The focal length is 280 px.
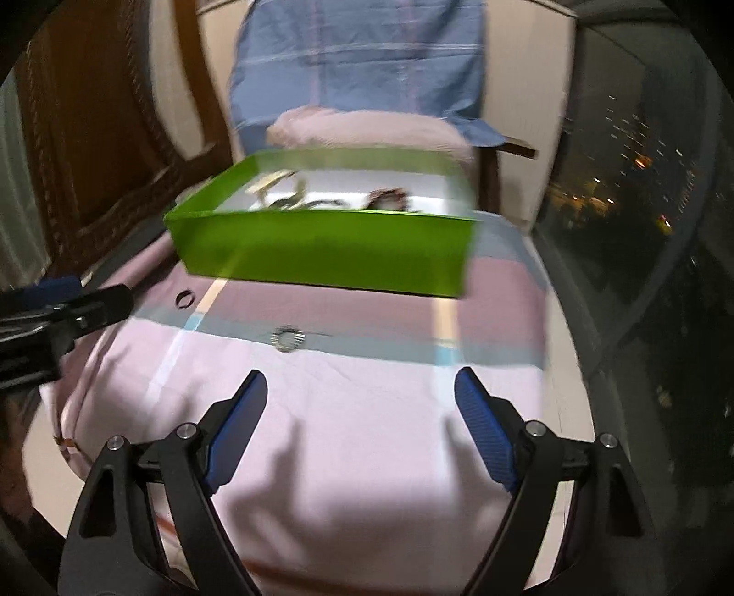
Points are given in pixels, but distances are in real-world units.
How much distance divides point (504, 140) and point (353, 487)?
36.91 inches

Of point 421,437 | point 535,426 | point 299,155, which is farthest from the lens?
point 299,155

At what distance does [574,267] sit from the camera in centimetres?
77.6

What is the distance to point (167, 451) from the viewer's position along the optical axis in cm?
5.7

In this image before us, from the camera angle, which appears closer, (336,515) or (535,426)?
(535,426)

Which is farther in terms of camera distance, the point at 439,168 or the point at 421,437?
the point at 439,168

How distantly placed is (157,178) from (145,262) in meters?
0.102

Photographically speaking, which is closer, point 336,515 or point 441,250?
point 336,515

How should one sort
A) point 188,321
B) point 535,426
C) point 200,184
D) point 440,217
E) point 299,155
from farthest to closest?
point 299,155 > point 200,184 > point 188,321 > point 440,217 > point 535,426

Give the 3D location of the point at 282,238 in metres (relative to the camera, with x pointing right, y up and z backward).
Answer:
(-0.062, 0.046, -0.210)

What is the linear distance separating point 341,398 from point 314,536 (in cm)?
8.7

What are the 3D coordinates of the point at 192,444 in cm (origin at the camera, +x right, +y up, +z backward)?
(-5.0, -4.3, -6.4)

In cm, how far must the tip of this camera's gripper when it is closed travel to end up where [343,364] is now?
5.8

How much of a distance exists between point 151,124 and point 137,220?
0.384 feet

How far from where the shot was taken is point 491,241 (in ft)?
0.920

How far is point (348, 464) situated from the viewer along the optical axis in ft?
0.442

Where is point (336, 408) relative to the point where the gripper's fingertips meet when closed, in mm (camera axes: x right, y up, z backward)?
(-17, -30, -32)

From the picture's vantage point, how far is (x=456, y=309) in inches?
8.60

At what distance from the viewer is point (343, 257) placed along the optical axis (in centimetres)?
21.4

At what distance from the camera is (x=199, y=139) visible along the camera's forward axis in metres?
0.325

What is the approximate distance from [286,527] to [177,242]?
0.833ft

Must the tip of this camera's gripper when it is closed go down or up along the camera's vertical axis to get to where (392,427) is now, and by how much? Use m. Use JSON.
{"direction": "down", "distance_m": 0.038}

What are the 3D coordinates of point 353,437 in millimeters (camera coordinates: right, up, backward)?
(-6, -79, -147)

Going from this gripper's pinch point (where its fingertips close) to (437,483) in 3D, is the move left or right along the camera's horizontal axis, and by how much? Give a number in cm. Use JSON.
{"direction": "right", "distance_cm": 3.9}

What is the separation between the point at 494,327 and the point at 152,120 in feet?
1.356

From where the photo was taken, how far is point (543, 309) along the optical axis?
23.3 cm

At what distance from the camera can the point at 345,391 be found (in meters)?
0.169
